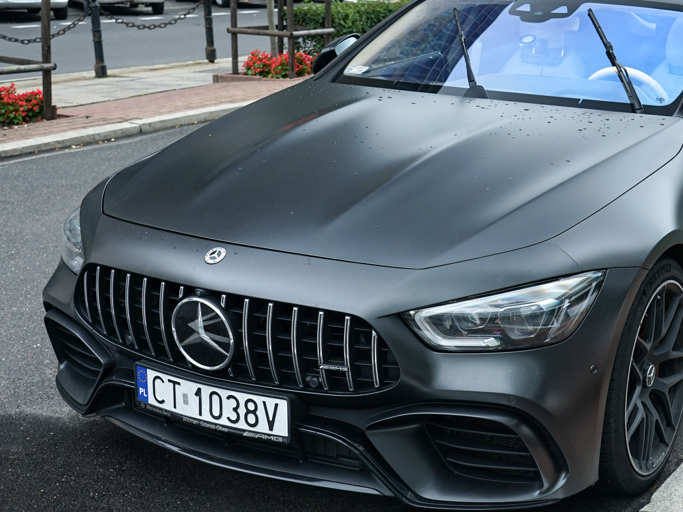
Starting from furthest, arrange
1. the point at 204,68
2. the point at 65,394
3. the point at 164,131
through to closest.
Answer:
the point at 204,68
the point at 164,131
the point at 65,394

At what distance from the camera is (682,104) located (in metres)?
4.24

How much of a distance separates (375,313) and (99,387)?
3.34ft

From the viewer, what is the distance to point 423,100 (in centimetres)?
449

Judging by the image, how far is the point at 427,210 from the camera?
11.4ft

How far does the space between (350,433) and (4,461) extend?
59.9 inches

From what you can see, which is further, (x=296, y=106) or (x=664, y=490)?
(x=296, y=106)

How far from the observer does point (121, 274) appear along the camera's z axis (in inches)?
142

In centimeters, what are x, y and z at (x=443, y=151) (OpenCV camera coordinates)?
(34, -35, 388)

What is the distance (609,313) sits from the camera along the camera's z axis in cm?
331

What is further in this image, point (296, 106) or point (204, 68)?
point (204, 68)

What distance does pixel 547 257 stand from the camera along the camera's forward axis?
3263 millimetres

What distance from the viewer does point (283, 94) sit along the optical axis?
4.93 metres

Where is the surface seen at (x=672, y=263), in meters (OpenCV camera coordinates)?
(1.07, 0.03, 3.71)

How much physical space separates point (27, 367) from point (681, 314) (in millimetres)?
2745

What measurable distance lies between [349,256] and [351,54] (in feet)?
6.92

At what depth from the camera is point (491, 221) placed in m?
3.39

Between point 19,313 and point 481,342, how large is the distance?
3240 mm

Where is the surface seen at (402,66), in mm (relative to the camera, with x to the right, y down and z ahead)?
(253, -784, 4858)

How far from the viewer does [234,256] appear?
134 inches

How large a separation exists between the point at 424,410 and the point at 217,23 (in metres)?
22.5

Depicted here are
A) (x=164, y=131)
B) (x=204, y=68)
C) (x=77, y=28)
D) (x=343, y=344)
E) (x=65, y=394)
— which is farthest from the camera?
(x=77, y=28)

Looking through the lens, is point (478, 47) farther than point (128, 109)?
No
